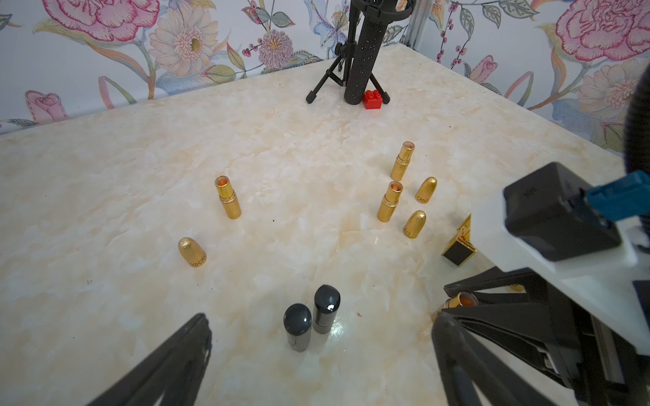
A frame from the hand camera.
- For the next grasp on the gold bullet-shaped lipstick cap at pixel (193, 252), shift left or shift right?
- I'm going with left.
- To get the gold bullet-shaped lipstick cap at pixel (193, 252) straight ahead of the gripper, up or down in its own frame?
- It's down in the gripper's frame.
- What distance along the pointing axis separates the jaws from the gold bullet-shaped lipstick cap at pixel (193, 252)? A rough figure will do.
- That'd be 13 centimetres.
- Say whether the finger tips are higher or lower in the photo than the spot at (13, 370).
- The finger tips are higher in the photo.
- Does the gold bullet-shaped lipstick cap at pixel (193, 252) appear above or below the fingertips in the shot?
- In the shot, the gold bullet-shaped lipstick cap at pixel (193, 252) is above the fingertips.
